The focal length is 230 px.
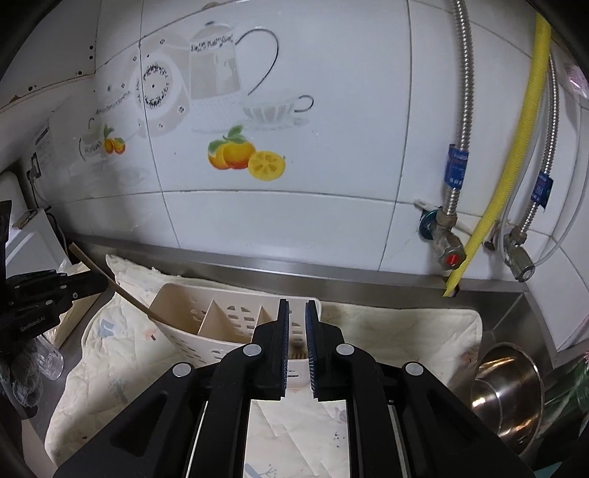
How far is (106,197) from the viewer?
33.1cm

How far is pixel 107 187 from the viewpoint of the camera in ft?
1.03

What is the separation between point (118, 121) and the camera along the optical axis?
0.757 feet

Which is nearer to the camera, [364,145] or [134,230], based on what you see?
[364,145]

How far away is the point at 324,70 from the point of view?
0.565 ft

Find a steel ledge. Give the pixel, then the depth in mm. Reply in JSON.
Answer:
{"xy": [331, 268], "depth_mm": 323}

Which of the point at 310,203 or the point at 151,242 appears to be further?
the point at 151,242

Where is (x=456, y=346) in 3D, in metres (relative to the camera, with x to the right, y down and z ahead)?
(0.282, 0.167, 0.293)

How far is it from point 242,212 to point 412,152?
226 mm

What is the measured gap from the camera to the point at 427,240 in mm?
268

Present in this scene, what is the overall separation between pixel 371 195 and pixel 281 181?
10.8 cm

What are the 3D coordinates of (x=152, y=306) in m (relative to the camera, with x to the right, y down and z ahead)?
(-0.169, 0.068, 0.227)

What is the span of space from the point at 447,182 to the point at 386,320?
0.723 ft

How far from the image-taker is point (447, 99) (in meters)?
0.16

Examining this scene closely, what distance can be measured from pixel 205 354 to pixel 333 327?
199 millimetres

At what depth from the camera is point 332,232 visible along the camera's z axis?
0.957ft

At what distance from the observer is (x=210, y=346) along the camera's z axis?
0.21m

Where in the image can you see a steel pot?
(507, 389)

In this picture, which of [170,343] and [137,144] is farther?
[170,343]
